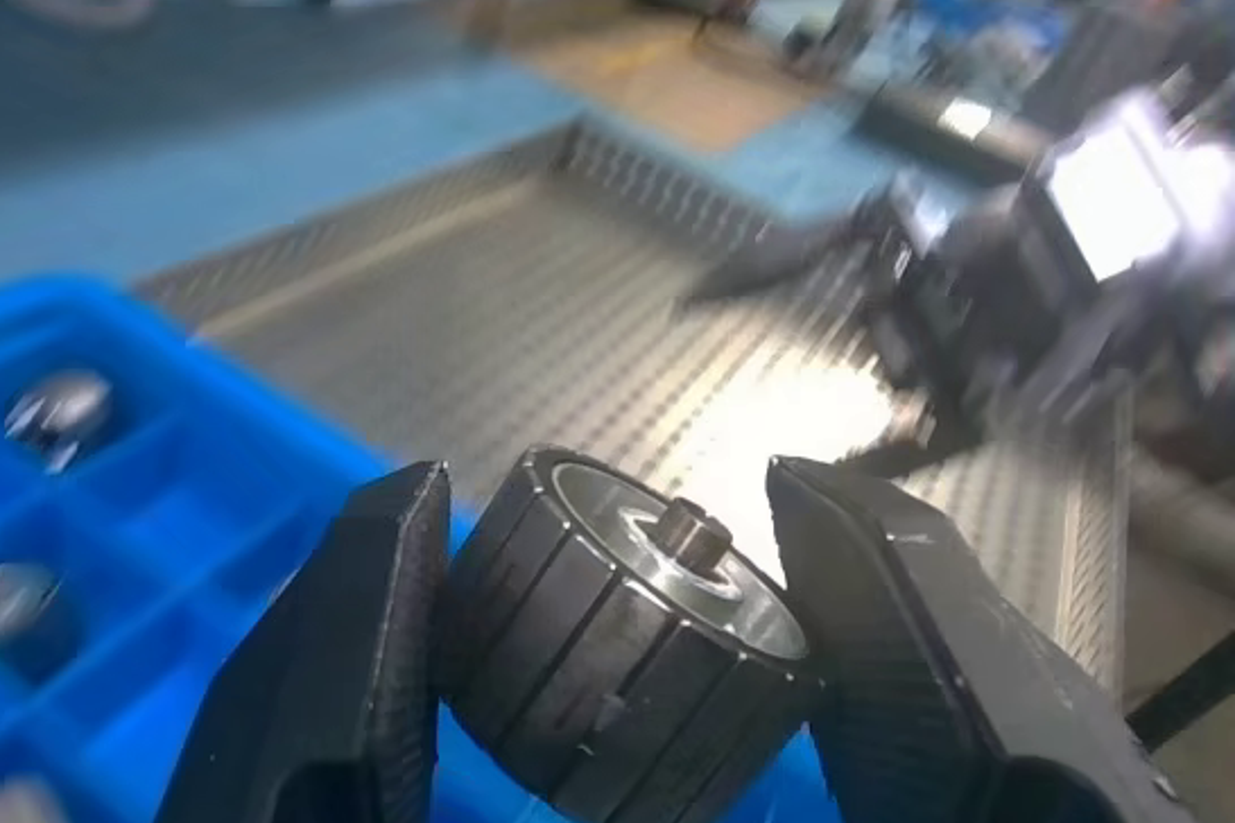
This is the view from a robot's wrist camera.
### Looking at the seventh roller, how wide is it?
approximately 3.6 cm

